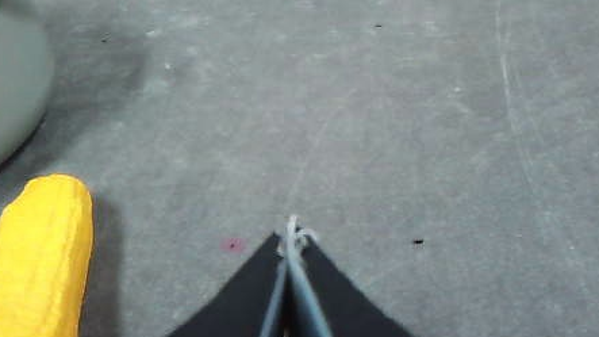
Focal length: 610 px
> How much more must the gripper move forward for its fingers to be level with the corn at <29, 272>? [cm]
About 10cm.
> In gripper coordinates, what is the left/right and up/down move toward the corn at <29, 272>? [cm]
Left by 10cm and down by 7cm.
